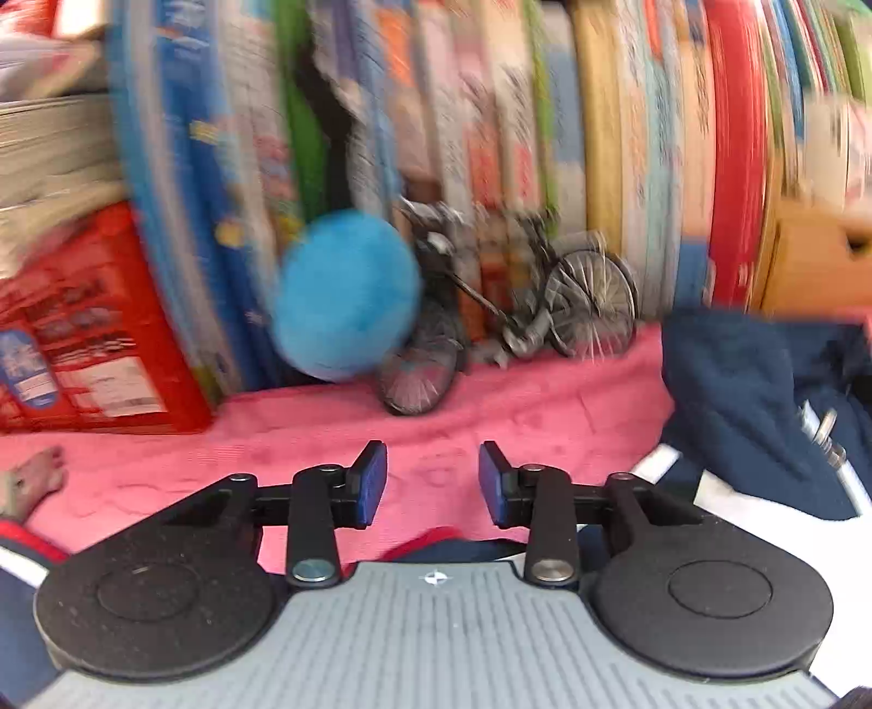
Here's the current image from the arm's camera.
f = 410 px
Input: If a vertical line swept across the image from right to left, which would it hit last: the blue plush ball located at (349, 284) or the toy bicycle located at (582, 308)?
(A) the toy bicycle (B) the blue plush ball
Output: (B)
Input: If the robot grabbed the blue plush ball located at (349, 284) when it meant to grab the toy bicycle located at (582, 308), did it err to the right or left?
(A) right (B) left
Output: (B)
